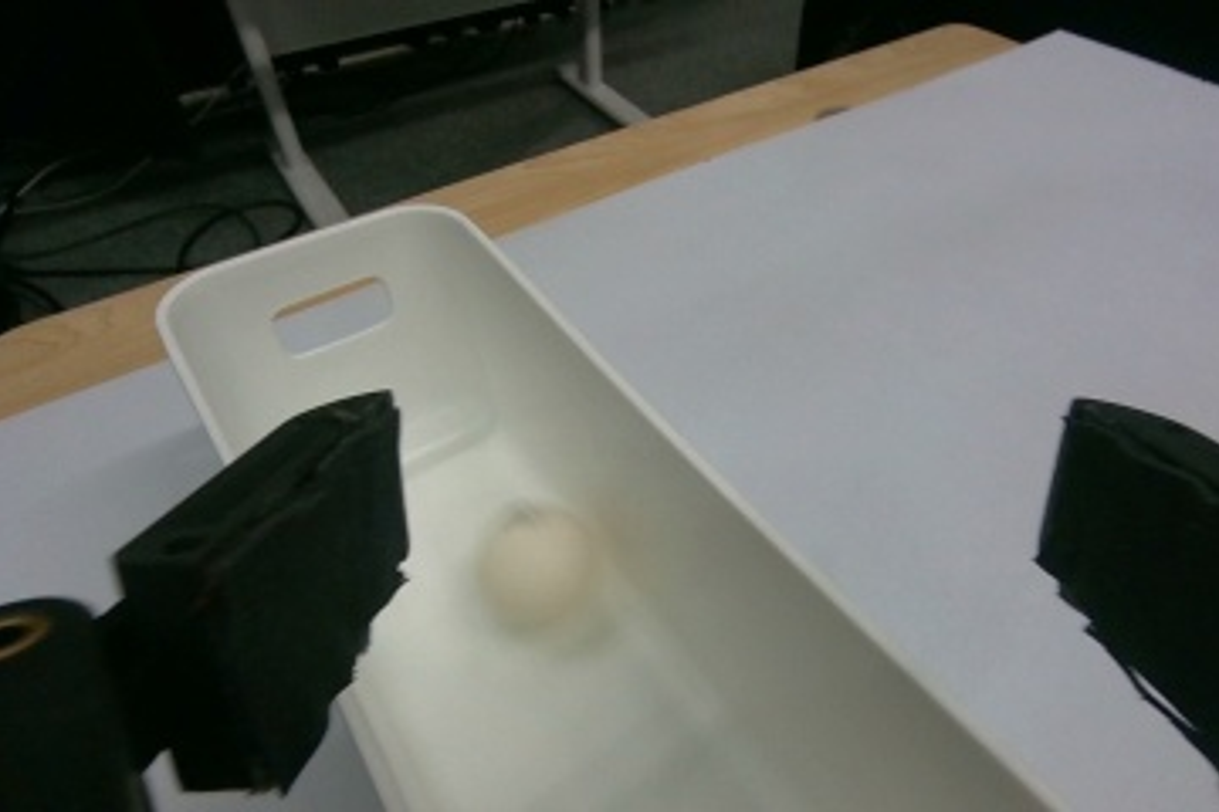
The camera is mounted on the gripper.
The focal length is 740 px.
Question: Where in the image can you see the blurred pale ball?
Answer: (536, 563)

